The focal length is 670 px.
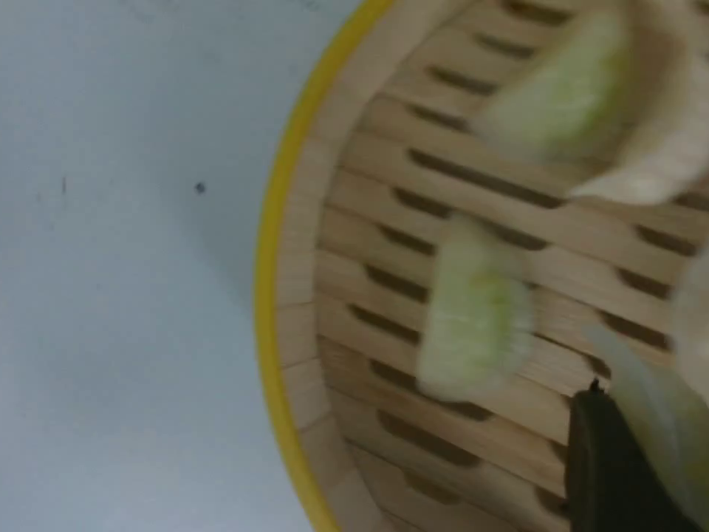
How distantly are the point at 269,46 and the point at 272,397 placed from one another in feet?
0.51

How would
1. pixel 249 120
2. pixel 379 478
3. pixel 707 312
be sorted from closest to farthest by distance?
pixel 707 312
pixel 379 478
pixel 249 120

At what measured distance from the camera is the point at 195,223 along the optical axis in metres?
0.28

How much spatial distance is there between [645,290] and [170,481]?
19.5 cm

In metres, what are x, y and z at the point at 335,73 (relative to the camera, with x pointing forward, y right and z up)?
(0.192, -0.005, 0.054)

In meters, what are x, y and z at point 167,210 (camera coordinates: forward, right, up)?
(0.287, -0.077, 0.023)

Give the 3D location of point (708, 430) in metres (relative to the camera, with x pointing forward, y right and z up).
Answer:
(0.094, 0.052, -0.024)

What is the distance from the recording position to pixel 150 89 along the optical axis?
0.29m

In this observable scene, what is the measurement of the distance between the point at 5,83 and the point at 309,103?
19.7 centimetres

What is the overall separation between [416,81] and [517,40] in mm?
34

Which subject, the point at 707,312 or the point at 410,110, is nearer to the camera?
the point at 707,312

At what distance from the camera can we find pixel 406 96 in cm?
21.8

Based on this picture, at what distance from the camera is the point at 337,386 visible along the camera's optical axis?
0.22m

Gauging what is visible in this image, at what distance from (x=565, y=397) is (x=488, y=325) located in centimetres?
3.4

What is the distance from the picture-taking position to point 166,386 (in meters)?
0.28

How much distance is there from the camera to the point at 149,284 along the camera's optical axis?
0.29m

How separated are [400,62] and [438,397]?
0.11 meters

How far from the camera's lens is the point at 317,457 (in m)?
0.19

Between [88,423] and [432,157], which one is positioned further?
[88,423]

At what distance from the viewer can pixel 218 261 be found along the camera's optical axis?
0.28m

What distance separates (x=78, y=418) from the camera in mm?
289

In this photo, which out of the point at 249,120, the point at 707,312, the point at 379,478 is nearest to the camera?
the point at 707,312

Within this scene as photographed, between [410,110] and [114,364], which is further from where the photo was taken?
[114,364]
